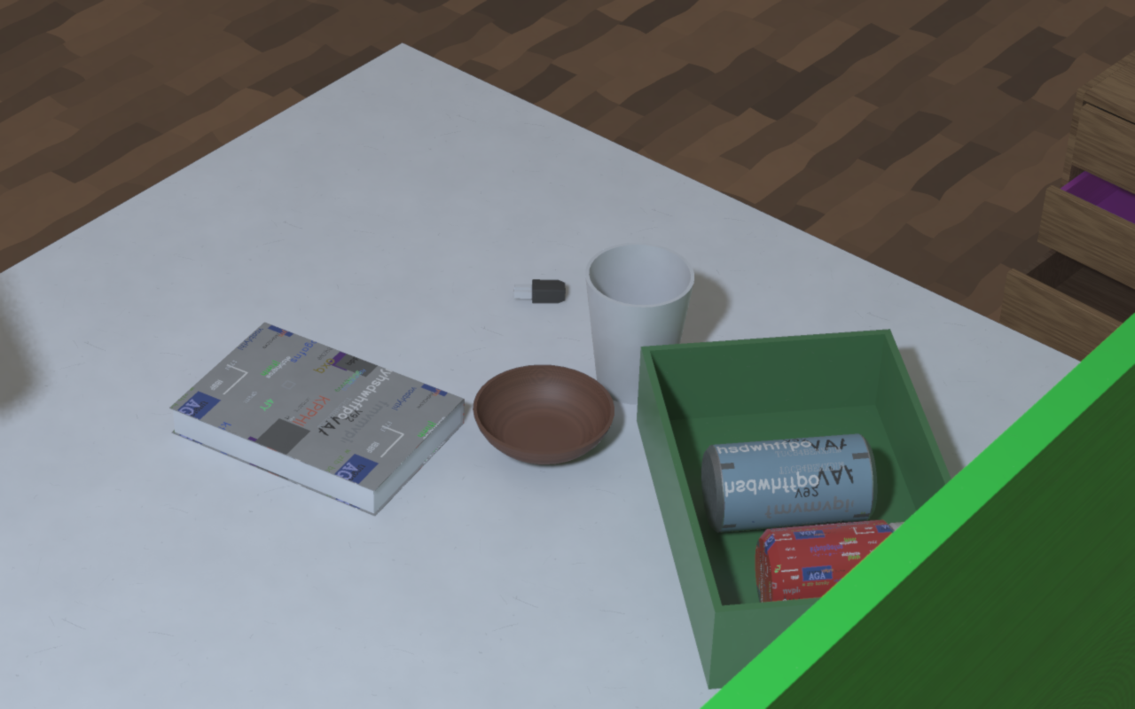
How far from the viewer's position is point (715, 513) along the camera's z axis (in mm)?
1902

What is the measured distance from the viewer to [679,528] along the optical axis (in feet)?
6.150

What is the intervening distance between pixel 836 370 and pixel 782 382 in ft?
0.144

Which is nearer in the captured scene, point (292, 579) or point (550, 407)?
point (292, 579)

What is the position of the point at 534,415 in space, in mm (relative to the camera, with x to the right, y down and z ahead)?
(-26, 48, 2033)

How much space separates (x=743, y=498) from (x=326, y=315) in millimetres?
435

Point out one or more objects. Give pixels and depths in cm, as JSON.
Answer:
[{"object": "can", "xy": [788, 483], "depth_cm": 189.4}, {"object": "cup", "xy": [634, 309], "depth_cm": 197.9}]

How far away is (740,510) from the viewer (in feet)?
6.211

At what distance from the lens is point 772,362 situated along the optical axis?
2.013 m

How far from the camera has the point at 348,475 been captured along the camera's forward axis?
1936 millimetres

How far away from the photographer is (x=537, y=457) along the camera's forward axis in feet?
6.420

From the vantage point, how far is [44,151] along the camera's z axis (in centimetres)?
390.3

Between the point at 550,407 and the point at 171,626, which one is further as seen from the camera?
the point at 550,407

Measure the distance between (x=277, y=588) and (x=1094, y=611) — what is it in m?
0.731

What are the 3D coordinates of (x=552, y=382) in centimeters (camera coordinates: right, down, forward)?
(-1.2, 2.2, 204.1)

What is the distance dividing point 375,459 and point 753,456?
0.948 feet

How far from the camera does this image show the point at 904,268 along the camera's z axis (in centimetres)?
372.5

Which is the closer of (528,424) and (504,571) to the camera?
(504,571)
